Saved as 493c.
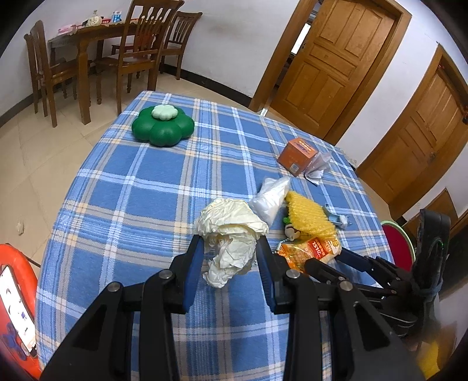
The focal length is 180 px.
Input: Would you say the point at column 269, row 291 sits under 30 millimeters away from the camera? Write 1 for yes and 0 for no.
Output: 0
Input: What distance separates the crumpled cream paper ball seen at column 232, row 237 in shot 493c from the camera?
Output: 109 millimeters.
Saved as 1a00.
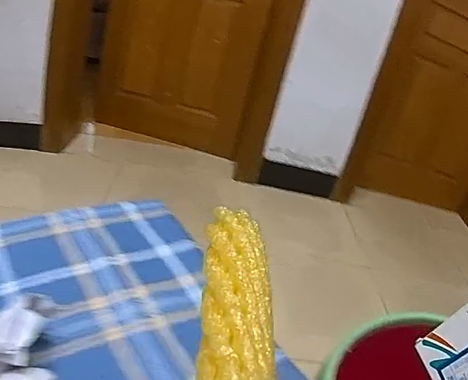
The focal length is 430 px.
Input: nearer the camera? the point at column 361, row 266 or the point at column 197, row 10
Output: The point at column 361, row 266.
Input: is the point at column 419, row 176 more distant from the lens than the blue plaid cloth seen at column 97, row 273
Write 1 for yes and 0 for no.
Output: 1
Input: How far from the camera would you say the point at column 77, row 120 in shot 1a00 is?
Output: 1953 millimeters.
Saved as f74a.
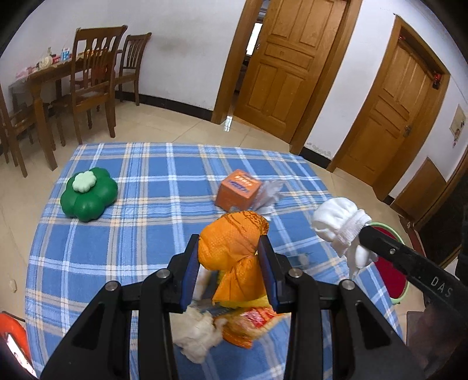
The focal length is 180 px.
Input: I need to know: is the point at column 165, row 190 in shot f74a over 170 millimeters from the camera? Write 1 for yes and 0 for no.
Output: 1
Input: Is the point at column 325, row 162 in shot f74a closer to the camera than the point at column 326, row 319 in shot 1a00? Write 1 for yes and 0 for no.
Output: 0
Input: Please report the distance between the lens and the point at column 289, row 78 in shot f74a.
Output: 1525 millimeters.
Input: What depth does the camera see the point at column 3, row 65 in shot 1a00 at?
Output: 1619 millimeters.
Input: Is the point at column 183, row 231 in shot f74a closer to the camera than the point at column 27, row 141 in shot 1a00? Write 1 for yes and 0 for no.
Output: 1
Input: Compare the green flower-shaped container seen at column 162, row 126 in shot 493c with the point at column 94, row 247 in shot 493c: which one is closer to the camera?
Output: The point at column 94, row 247 in shot 493c.
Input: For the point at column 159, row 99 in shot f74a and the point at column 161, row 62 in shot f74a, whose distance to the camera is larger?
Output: The point at column 159, row 99 in shot f74a.
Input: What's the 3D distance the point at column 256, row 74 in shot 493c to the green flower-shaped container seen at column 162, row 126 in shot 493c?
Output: 1747 millimeters.
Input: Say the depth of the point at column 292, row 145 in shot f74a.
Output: 1750 millimeters.
